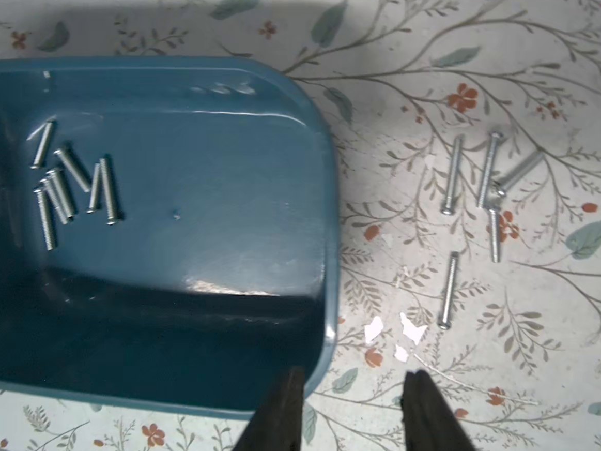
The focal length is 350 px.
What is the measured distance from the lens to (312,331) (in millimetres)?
231

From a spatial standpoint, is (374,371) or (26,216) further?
(26,216)

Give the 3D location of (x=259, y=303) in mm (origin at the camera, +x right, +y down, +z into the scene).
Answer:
(-26, 49, 253)

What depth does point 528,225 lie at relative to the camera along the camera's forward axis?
19.1 centimetres

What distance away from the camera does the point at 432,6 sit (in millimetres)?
183

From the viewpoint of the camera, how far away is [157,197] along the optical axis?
258 mm

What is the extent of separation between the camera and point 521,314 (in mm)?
203

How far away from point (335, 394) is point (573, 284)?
0.169m

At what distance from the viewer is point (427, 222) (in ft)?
0.686

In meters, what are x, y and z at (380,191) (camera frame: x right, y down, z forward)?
(0.051, -0.020, 0.214)

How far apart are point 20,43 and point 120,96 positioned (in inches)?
3.65

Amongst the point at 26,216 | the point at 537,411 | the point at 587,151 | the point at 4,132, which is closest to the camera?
the point at 587,151

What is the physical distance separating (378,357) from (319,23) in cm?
20.4

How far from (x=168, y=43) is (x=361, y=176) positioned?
0.149 metres

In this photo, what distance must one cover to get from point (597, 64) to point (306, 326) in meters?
0.229

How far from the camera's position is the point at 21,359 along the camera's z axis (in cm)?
25.1

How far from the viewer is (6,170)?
10.73 inches

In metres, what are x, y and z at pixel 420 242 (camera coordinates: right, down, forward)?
(0.076, 0.010, 0.213)

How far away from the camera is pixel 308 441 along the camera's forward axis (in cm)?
26.5

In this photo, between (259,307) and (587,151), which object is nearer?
(587,151)

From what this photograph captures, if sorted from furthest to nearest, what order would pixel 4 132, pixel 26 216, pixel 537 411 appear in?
pixel 26 216
pixel 4 132
pixel 537 411

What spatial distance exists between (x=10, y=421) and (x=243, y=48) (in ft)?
1.111

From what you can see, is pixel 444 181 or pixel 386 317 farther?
pixel 386 317
